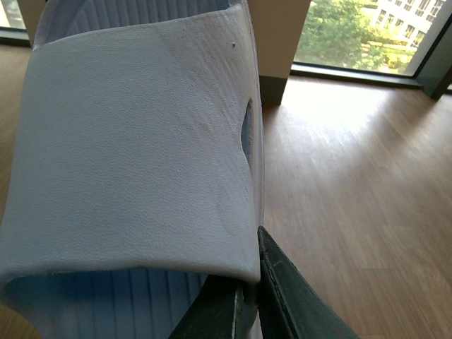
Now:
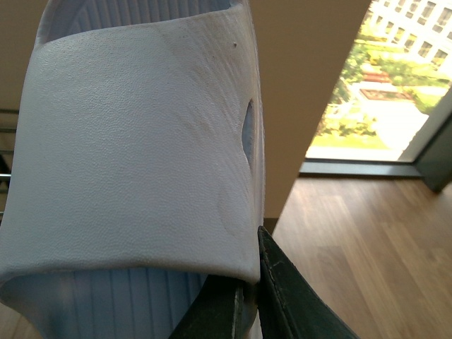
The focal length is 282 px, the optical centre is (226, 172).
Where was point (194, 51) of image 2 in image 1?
moved
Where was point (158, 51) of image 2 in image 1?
moved
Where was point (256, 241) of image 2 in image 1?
on the gripper
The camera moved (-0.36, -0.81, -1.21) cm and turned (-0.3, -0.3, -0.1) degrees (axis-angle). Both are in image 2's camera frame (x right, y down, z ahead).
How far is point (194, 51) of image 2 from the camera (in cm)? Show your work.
Same point in image 1: it moved, so can't triangulate
Depth by eye: about 7.8 cm
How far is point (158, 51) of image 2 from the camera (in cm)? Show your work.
Same point in image 1: it moved, so can't triangulate
Depth by eye: about 7.6 cm
